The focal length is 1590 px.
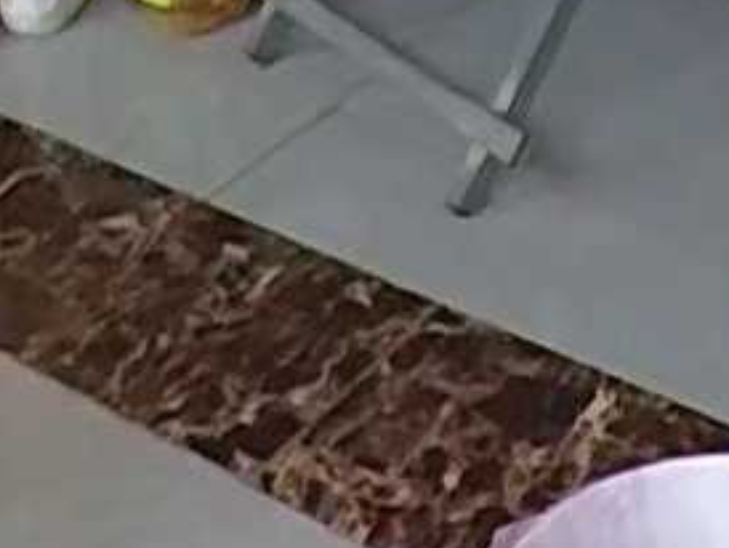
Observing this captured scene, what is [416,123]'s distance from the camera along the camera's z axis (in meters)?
1.361

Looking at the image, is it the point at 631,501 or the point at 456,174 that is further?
the point at 456,174

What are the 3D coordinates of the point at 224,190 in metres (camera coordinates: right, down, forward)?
(-0.120, -0.072, 1.359)

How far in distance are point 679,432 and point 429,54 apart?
582 mm

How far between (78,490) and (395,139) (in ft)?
1.445

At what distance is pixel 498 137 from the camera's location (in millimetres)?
1318

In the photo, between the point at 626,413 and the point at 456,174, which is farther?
the point at 456,174

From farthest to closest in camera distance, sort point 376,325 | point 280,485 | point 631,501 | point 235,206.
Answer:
point 235,206, point 376,325, point 280,485, point 631,501

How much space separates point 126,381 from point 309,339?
0.148m

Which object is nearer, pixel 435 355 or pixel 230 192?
pixel 435 355

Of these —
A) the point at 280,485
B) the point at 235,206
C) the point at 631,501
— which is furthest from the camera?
the point at 235,206

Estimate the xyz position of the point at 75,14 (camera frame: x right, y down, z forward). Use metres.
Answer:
(-0.280, -0.251, 1.525)

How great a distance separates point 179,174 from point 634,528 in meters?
0.766

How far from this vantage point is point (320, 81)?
139.8 centimetres

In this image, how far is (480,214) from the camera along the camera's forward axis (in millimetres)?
1339

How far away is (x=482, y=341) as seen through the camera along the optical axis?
1.200 meters

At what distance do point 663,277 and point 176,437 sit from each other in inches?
16.99

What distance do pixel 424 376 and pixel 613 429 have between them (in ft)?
0.478

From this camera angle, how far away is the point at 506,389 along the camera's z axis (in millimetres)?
1158

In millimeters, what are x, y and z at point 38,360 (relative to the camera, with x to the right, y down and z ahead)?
(-244, 64, 1191)

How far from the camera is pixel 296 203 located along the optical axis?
1357 millimetres

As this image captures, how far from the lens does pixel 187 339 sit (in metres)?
1.207

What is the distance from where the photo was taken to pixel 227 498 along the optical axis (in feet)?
3.555
